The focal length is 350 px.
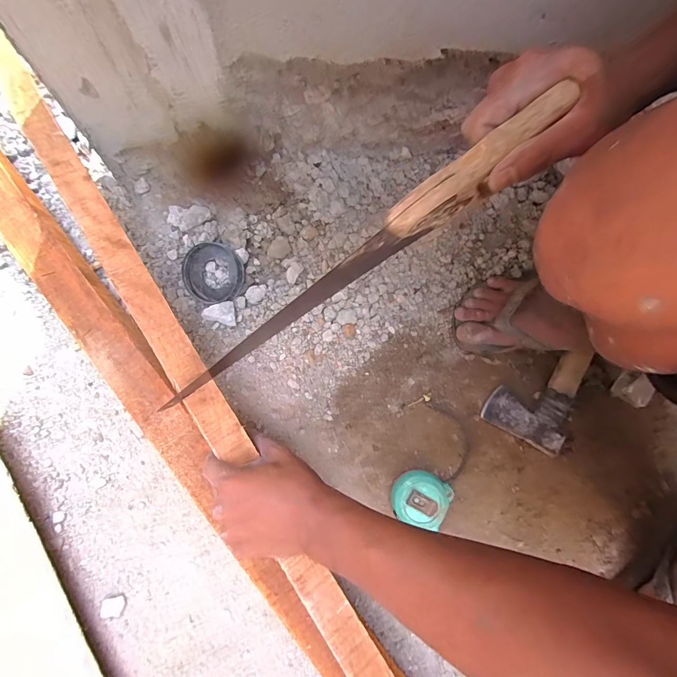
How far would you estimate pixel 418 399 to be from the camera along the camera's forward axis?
48.0cm

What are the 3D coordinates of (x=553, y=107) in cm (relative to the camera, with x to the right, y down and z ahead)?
(13.5, -14.6, 22.5)

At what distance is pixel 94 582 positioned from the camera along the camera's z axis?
0.428 meters

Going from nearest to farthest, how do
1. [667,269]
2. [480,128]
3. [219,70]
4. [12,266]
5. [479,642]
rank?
[667,269] → [479,642] → [480,128] → [219,70] → [12,266]

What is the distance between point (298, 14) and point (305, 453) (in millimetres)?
460

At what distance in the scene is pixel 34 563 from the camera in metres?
0.398

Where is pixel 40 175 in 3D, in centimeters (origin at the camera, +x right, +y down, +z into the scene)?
(-47.1, -25.7, 54.6)

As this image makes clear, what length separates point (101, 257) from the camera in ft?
1.206

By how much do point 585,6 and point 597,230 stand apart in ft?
1.195

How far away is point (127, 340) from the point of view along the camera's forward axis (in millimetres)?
431

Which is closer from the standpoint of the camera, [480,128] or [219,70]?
[480,128]

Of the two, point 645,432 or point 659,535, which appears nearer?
point 659,535

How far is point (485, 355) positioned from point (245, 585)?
0.434m

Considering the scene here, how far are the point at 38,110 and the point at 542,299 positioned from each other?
0.648 meters

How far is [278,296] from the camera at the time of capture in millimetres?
494

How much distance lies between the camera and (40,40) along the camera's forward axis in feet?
1.028

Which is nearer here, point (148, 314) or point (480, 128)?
point (480, 128)

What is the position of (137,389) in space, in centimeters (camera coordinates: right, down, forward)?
(-24.5, 6.3, 42.2)

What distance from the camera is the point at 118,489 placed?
45.2 centimetres

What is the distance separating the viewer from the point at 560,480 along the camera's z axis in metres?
0.463

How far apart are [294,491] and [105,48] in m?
0.450

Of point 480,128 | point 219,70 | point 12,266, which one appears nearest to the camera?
point 480,128

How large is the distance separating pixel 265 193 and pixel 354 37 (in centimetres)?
21.5
